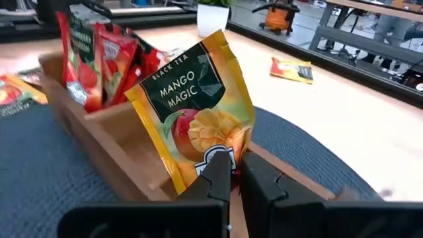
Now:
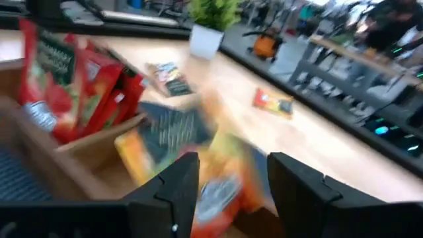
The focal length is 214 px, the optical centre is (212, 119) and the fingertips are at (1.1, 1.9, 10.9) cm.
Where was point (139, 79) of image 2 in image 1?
[153, 53]
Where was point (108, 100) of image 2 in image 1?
[128, 75]
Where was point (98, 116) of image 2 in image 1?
[121, 89]
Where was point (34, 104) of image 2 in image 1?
[70, 84]
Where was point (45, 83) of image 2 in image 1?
[76, 64]
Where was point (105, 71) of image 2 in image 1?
[123, 49]
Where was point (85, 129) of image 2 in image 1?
[111, 103]
